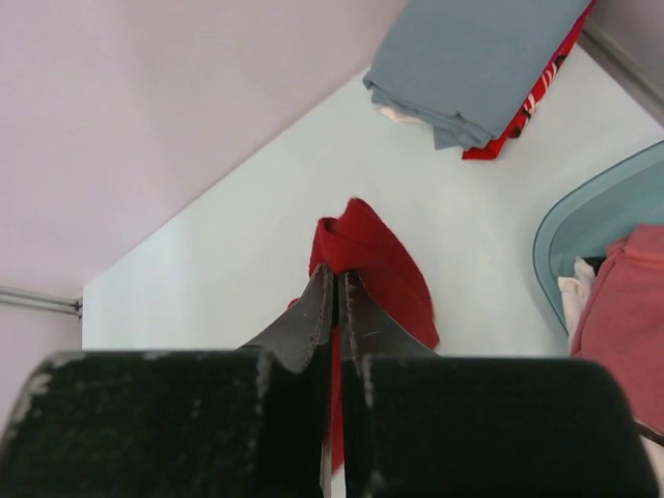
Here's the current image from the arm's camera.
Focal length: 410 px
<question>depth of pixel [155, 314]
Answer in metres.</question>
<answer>0.787</answer>
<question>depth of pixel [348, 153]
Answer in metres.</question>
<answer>0.653</answer>
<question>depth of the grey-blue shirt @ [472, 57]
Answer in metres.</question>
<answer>0.484</answer>
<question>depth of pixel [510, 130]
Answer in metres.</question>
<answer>0.489</answer>
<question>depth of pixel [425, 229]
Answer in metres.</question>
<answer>0.541</answer>
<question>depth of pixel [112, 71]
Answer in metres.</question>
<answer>0.563</answer>
